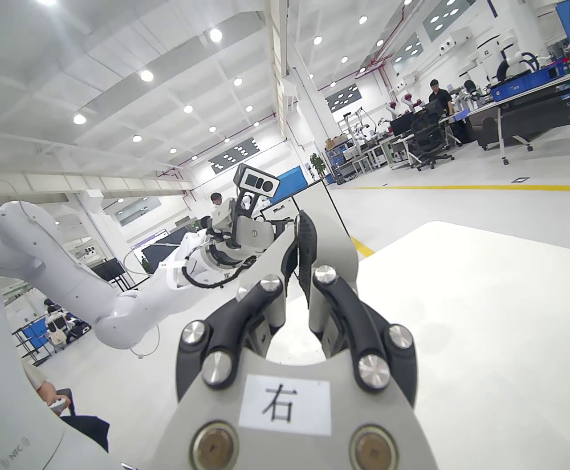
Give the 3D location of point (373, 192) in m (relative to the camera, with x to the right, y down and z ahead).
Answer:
(1.796, -0.656, 4.580)

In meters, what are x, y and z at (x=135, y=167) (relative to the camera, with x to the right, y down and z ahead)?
(-4.161, -1.474, 5.395)

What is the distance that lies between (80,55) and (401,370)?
4378mm

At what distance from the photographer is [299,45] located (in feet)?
15.385

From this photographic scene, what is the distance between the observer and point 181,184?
6.662 meters

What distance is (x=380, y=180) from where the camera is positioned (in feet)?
17.351

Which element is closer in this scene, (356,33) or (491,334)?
(491,334)

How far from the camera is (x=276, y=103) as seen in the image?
657.2cm

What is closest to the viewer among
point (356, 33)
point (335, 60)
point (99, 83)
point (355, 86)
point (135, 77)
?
point (99, 83)

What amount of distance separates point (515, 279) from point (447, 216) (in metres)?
2.214

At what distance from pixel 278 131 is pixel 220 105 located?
84.01 inches

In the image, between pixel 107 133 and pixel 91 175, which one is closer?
pixel 107 133

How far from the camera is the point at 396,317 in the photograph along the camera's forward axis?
376 mm

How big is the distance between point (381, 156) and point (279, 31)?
4018mm

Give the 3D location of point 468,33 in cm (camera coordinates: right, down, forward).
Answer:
(436.5, -468.5, 474.1)

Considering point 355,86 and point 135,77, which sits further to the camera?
point 355,86

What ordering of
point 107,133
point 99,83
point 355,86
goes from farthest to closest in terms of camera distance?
point 355,86
point 107,133
point 99,83

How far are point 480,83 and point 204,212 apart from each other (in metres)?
6.888

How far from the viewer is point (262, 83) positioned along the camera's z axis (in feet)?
17.744

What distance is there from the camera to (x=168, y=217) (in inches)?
251.84

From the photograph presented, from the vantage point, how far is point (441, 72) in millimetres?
5595

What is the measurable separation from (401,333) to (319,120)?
646.6 centimetres

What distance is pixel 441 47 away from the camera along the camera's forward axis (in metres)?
5.315
